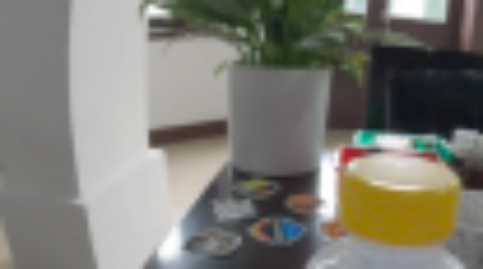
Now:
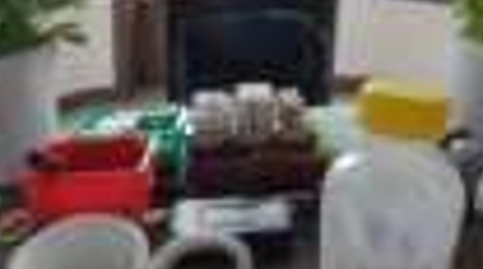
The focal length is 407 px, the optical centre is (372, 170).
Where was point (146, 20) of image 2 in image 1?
hidden
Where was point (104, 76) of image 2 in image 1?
hidden
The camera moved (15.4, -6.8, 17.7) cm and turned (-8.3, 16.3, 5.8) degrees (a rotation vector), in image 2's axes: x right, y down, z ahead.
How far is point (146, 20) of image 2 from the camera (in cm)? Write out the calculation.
Match in image 1: hidden, so can't triangulate
Estimated depth ≈ 293.0 cm
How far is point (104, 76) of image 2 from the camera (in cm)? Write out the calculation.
Match in image 1: hidden, so can't triangulate
Estimated depth ≈ 268.6 cm
